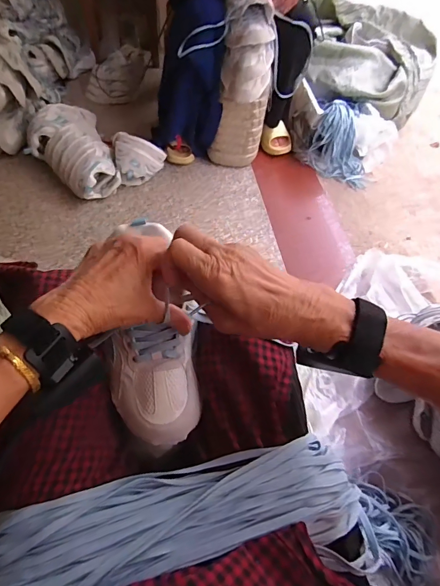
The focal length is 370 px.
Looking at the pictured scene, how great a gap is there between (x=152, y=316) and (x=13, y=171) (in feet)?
3.887

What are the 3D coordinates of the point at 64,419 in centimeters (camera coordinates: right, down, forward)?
(-15.5, 12.6, 35.6)

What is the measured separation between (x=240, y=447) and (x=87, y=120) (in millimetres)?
1279

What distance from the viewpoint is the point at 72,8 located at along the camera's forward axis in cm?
150.6

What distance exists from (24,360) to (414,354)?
0.289m

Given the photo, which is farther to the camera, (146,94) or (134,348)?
(146,94)

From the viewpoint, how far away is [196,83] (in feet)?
3.528

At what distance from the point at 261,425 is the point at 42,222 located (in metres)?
0.991

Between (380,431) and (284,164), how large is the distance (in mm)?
903

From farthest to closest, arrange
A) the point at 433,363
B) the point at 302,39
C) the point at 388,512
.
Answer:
the point at 302,39
the point at 388,512
the point at 433,363

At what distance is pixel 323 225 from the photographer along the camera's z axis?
1.143 meters

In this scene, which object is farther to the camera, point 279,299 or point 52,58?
point 52,58

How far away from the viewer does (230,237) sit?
1.098m

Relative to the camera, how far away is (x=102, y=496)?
1.117 ft

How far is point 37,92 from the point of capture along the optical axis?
3.928 ft

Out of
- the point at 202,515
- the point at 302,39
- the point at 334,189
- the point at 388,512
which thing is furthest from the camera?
the point at 334,189

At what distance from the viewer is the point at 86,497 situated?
1.110 feet

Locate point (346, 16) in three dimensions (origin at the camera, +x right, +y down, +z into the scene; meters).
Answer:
(0.511, -1.134, 1.577)

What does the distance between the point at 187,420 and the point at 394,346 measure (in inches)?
8.25

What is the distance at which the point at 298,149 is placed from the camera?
133.7 centimetres

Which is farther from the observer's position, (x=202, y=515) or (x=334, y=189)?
(x=334, y=189)

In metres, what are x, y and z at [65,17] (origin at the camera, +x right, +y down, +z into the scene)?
(-0.663, -1.178, 1.544)

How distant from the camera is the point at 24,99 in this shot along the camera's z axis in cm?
117.2
